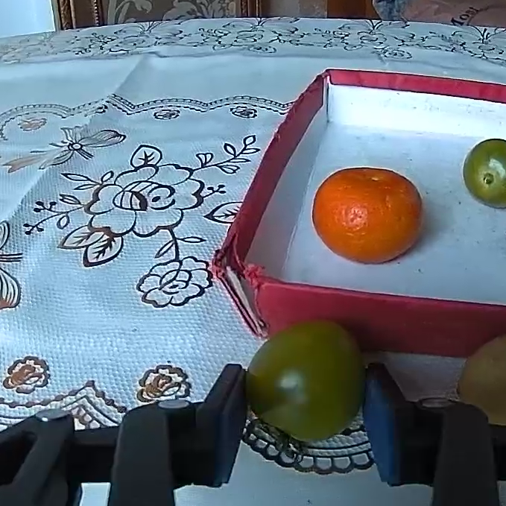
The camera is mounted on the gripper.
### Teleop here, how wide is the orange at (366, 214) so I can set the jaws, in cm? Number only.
4.3

